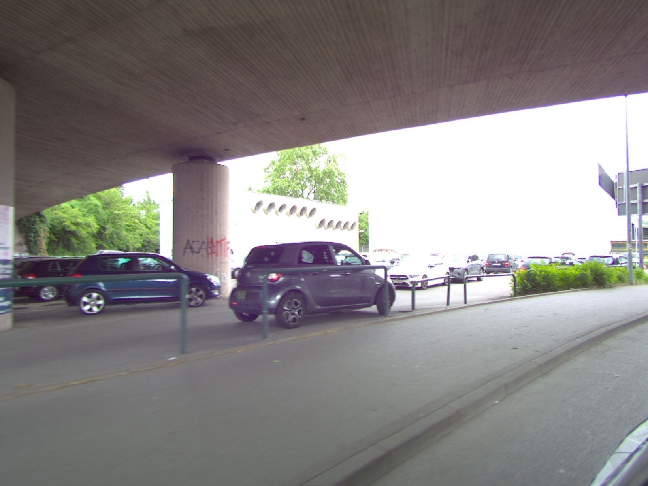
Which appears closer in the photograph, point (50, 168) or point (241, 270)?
point (241, 270)

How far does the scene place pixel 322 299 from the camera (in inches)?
289

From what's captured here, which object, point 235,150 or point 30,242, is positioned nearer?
point 235,150

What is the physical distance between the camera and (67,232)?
45780 millimetres

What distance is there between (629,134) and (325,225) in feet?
97.4

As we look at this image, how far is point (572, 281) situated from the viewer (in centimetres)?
1473

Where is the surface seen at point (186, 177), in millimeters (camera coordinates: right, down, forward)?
(-4508, -2061, 12978)

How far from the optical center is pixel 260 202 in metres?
35.5

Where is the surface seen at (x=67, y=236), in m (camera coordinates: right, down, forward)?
(-27.98, -0.65, 43.14)

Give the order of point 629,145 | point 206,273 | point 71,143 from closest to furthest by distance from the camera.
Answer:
point 206,273 → point 71,143 → point 629,145

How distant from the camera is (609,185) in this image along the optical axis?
2297 inches

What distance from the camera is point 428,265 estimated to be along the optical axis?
60.2ft

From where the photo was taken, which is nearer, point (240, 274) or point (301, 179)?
point (240, 274)

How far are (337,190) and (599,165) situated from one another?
1321 inches

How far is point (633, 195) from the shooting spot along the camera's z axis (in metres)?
19.0

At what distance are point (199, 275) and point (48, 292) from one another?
6.85m

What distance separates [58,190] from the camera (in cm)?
1850

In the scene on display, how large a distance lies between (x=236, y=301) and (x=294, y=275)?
53.0 inches

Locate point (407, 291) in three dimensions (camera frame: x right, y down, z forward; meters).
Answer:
(3.30, 1.86, 16.17)

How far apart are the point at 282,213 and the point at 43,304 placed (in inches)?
1025

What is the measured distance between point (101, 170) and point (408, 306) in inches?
502

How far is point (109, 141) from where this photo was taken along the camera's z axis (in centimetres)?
1227

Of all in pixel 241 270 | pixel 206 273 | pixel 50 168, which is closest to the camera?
pixel 241 270
